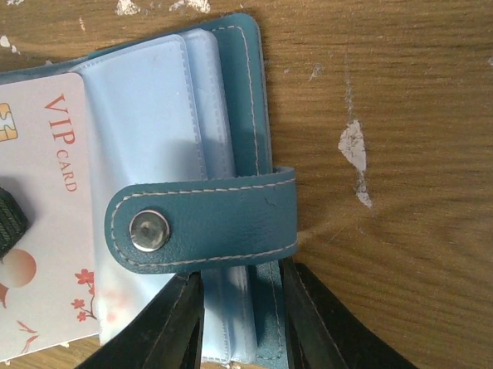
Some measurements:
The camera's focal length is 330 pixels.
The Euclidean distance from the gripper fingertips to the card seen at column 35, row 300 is 7.0cm.
